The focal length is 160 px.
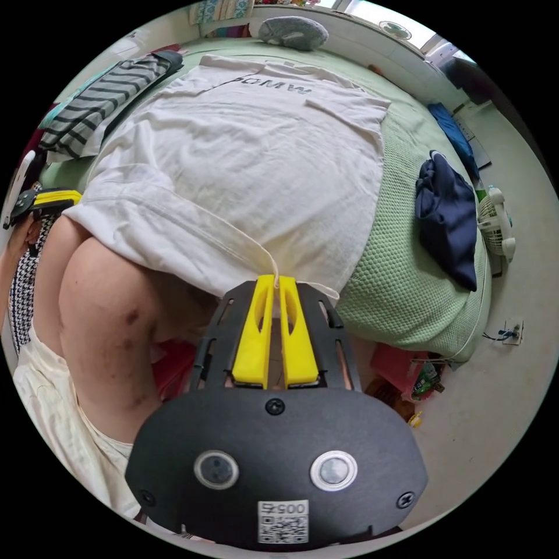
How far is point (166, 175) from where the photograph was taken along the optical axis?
17.2cm

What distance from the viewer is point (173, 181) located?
173mm

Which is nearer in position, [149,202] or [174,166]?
[149,202]

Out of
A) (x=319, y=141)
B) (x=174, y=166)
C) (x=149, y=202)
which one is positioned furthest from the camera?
(x=319, y=141)

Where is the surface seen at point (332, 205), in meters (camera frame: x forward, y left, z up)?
(0.192, -0.067, 0.098)

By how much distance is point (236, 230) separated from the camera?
17.4cm

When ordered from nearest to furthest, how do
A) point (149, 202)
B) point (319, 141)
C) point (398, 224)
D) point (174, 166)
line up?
point (149, 202)
point (174, 166)
point (319, 141)
point (398, 224)

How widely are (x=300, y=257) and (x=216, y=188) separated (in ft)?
0.455

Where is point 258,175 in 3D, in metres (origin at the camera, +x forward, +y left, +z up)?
(0.183, 0.028, 0.136)

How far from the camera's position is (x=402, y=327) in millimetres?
248

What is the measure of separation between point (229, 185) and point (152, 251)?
0.122 m

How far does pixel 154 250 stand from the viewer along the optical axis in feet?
0.476

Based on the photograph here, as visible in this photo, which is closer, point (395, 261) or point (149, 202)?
point (149, 202)

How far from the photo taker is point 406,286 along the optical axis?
0.225m

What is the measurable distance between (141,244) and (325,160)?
26.7 cm

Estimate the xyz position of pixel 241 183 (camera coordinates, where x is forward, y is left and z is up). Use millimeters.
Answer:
(180, 50, 124)

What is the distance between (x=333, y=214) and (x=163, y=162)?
0.271 m

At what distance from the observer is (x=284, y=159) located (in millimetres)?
188

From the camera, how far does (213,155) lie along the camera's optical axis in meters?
0.178

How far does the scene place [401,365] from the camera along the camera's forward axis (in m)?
0.581

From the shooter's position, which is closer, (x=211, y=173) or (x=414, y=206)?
(x=211, y=173)

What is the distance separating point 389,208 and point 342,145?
13.2cm

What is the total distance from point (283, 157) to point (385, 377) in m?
0.976
